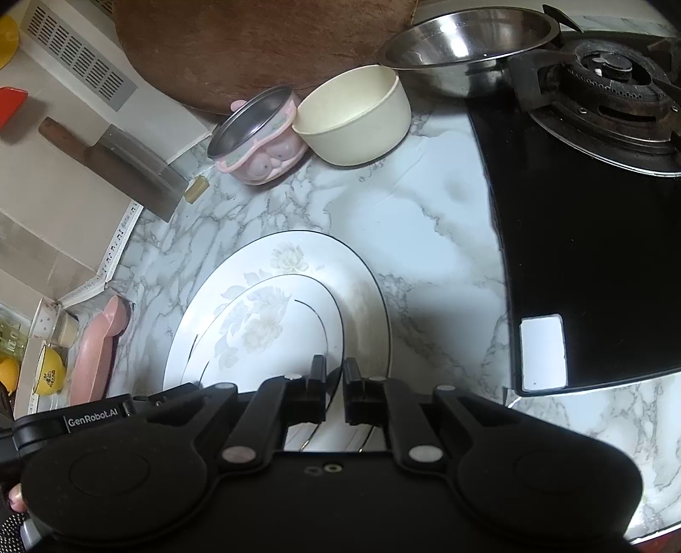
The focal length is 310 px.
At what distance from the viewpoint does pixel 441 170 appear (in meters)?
0.236

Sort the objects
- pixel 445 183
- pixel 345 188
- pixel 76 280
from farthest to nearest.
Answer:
pixel 76 280 > pixel 345 188 > pixel 445 183

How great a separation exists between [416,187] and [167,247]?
1.276 ft

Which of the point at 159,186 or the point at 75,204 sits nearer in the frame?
the point at 75,204

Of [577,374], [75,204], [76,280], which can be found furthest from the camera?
[76,280]

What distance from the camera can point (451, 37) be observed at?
24.8 centimetres

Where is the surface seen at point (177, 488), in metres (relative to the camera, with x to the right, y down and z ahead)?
(-0.027, 0.035, 0.042)

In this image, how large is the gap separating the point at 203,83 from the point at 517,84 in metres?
0.383

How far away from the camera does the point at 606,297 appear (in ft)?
0.415

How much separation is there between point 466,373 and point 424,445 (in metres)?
0.117

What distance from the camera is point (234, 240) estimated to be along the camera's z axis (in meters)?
0.343

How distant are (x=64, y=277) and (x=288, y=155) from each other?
0.494 metres

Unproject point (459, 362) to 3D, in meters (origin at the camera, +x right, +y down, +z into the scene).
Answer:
(0.071, 0.042, 0.168)

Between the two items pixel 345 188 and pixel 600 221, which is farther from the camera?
pixel 345 188

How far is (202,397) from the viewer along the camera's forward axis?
0.272 ft

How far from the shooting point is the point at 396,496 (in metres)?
0.046

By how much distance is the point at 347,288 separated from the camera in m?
0.184

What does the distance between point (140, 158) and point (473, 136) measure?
1.679 feet

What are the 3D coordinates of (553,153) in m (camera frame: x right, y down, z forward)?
(0.163, -0.101, 0.178)

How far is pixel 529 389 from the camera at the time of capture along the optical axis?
0.133 metres

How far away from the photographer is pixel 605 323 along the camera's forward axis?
0.122 m

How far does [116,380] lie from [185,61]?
459 millimetres

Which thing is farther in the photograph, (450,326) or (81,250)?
(81,250)
